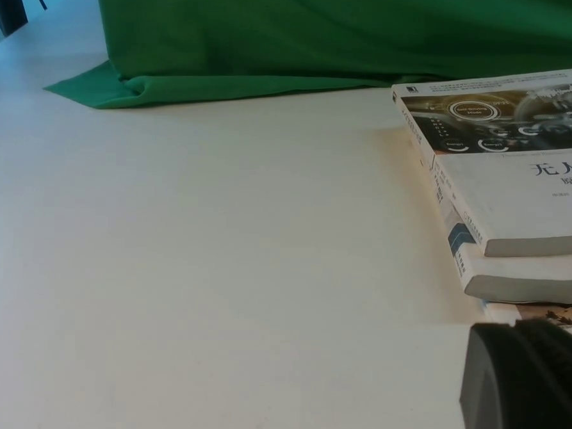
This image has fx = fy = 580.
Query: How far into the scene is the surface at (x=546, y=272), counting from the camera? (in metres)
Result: It's roughly 0.298 metres from the lens.
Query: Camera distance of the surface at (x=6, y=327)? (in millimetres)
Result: The camera is 330 millimetres from the surface at (x=6, y=327).
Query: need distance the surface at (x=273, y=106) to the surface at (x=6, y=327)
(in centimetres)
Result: The distance is about 33.1 centimetres.
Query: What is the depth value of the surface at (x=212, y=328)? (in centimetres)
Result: It's 32.2 centimetres away.
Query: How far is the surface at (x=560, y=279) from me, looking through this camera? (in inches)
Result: It's roughly 11.6 inches from the lens.
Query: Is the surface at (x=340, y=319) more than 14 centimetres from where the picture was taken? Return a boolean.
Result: true
